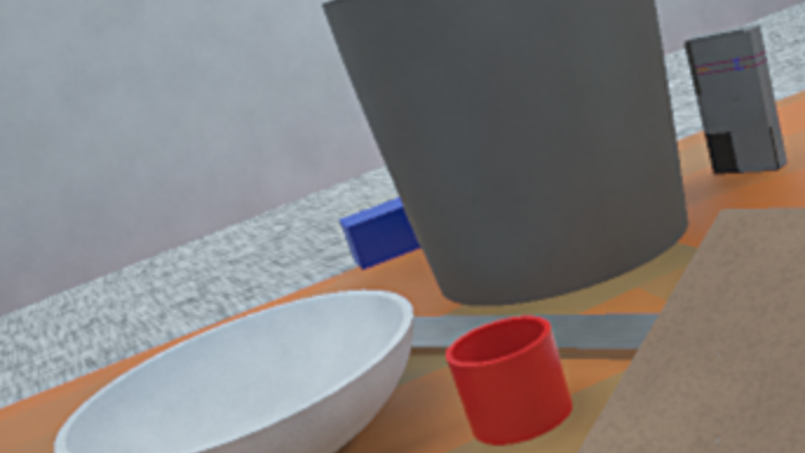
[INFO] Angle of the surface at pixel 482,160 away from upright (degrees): 4
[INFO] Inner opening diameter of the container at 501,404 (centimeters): 2.8
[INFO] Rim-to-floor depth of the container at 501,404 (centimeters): 2.2
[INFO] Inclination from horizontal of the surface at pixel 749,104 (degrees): 90
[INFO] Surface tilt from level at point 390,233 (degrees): 90
